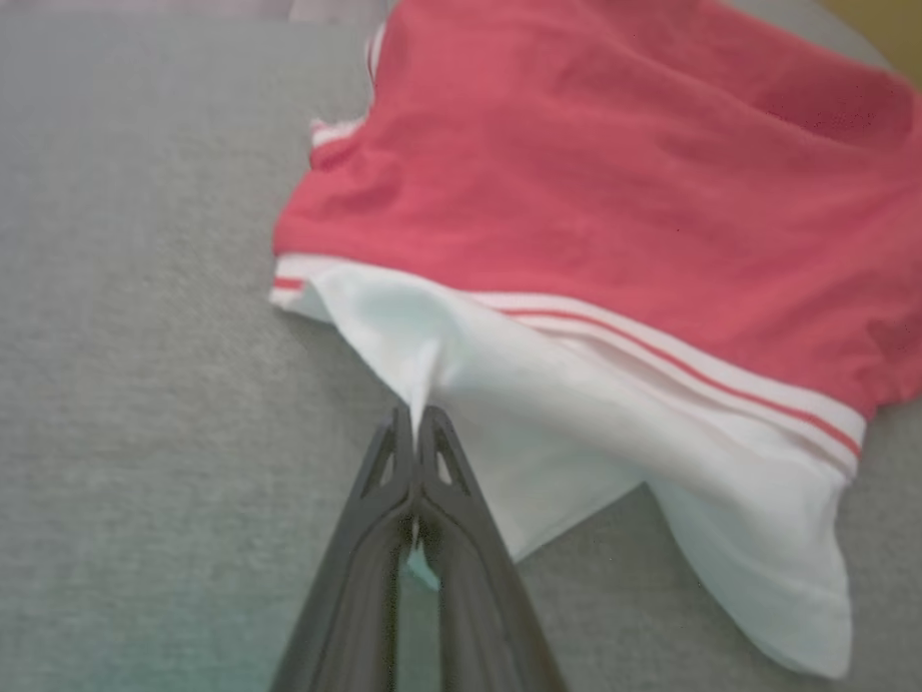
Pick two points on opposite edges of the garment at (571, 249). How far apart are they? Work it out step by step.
Physical span: about 20.2 cm
Endpoints: (316, 145), (921, 392)
Span in pixels = sqrt((921 - 316)^2 + (392 - 145)^2) = 653 px
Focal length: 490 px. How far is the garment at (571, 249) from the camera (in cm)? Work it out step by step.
Distance from the camera = focal length * physical span / span in pixels = 490 * 20.2 / 653 = 15.2 cm
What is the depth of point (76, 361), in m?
0.123
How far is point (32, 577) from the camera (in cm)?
9.8
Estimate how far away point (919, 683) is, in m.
0.108
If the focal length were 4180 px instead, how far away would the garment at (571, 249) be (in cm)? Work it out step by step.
Distance from the camera = focal length * physical span / span in pixels = 4180 * 20.2 / 653 = 129.3 cm
